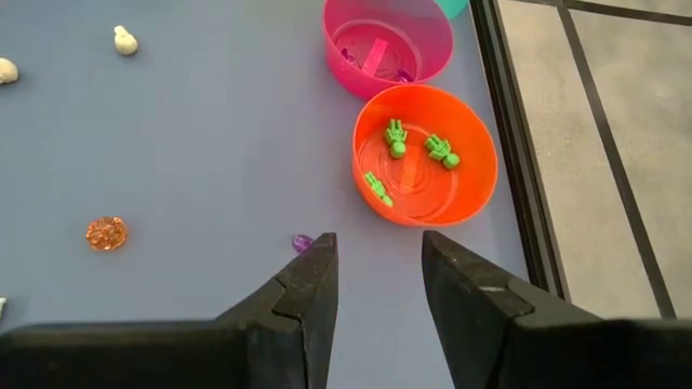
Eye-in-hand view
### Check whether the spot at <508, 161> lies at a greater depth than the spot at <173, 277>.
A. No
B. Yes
B

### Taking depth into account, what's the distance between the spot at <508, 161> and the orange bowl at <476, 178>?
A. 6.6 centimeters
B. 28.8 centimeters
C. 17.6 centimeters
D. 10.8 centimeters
A

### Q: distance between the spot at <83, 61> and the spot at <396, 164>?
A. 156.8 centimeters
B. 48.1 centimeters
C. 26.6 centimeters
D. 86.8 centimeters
C

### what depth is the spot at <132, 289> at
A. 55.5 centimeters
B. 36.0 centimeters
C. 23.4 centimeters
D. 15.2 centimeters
C

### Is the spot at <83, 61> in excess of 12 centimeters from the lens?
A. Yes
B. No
A

